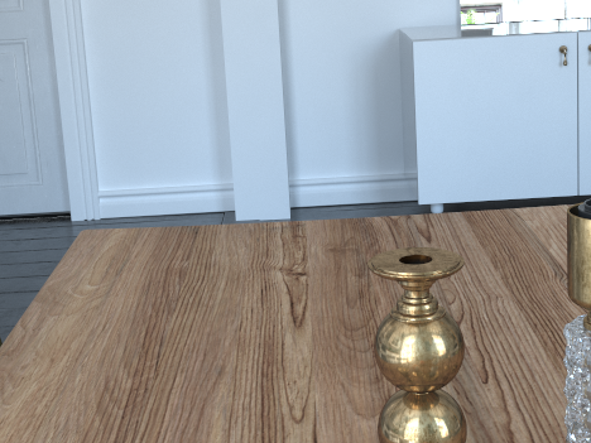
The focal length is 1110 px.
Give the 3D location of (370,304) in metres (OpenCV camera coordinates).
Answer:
(0.09, 0.10, 1.33)

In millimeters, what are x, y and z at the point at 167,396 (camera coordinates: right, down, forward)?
(-125, 170, 1095)

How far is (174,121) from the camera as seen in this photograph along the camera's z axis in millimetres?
4645

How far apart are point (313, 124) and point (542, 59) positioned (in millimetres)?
1050

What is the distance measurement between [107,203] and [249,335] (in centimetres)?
355

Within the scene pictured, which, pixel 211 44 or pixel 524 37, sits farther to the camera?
pixel 211 44

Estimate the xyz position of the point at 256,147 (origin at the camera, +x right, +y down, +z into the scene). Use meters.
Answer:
(-0.15, -0.30, 4.47)

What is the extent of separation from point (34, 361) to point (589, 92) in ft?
10.6

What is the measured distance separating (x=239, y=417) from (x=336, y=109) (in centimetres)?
366

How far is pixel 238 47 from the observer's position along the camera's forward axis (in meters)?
4.37

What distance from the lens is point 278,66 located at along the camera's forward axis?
4.39 metres

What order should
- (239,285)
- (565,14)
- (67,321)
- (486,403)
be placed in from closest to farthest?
(486,403) < (67,321) < (239,285) < (565,14)

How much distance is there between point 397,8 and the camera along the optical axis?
14.9ft

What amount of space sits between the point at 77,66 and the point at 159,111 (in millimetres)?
382

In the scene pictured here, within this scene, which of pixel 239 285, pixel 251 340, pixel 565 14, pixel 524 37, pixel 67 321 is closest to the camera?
pixel 251 340

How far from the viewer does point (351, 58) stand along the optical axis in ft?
15.0

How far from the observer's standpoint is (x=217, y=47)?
4569 millimetres

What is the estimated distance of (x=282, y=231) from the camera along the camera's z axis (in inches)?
65.5

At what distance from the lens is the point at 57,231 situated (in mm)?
4569

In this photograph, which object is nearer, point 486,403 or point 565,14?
point 486,403

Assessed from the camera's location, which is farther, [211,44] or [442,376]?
[211,44]

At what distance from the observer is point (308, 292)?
1.39m

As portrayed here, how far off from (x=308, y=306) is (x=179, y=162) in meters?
3.41
